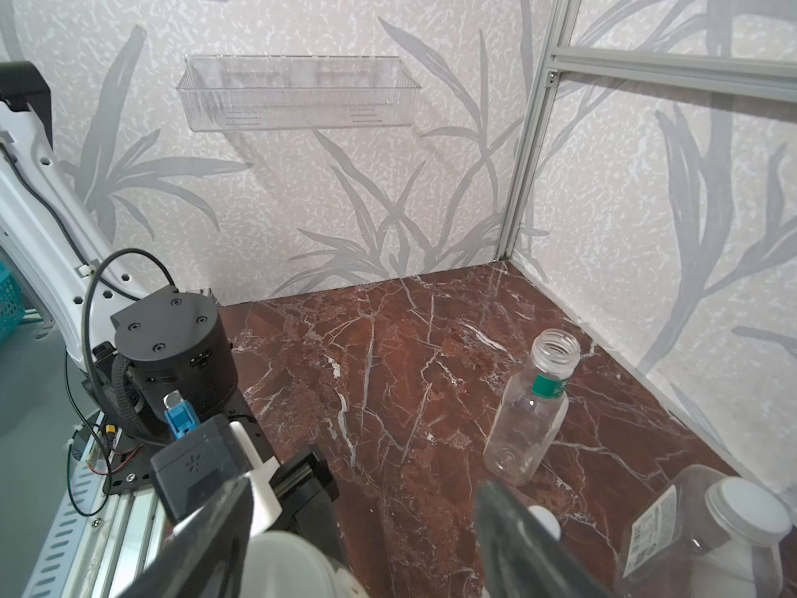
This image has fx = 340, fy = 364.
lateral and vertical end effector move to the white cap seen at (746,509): Right 28.3cm, then down 15.0cm.
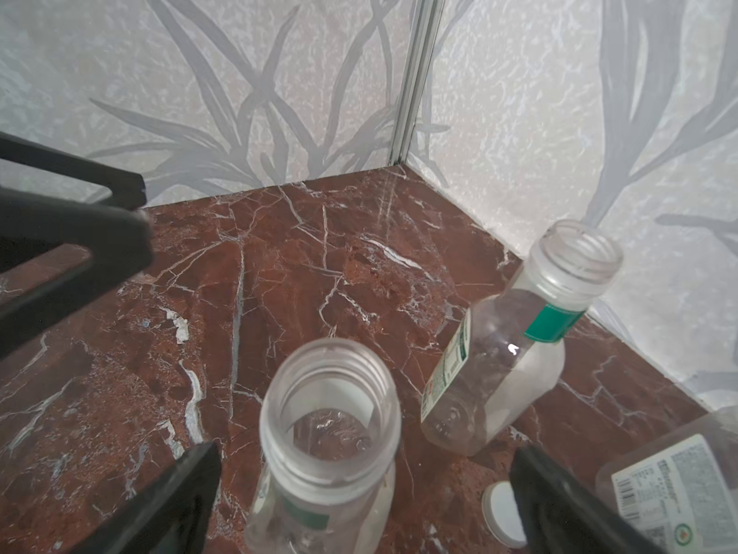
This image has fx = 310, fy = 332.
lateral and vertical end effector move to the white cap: Right 10.6cm, then down 17.1cm.
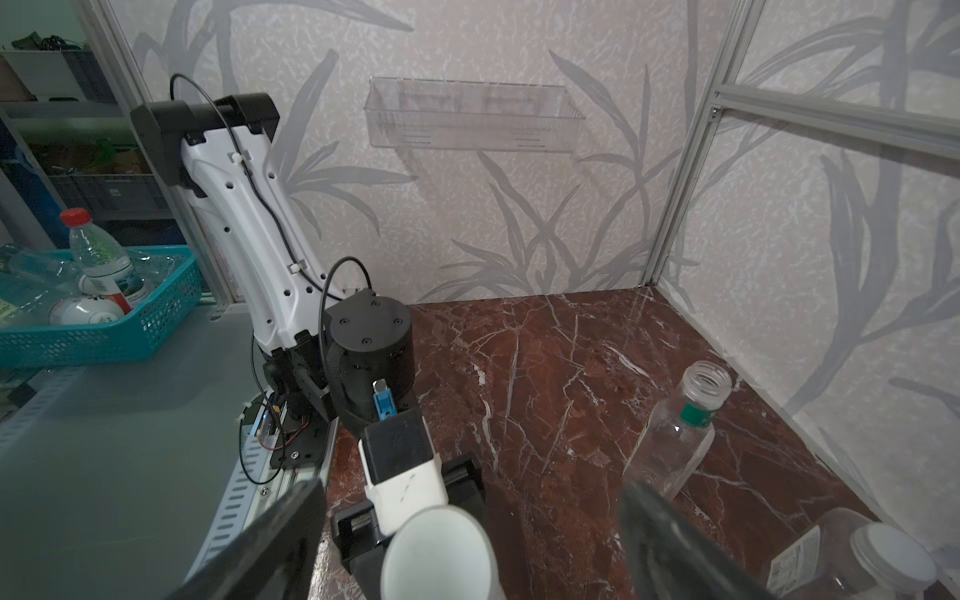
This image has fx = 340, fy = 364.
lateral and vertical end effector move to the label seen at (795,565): Right 31.8cm, then down 27.3cm.
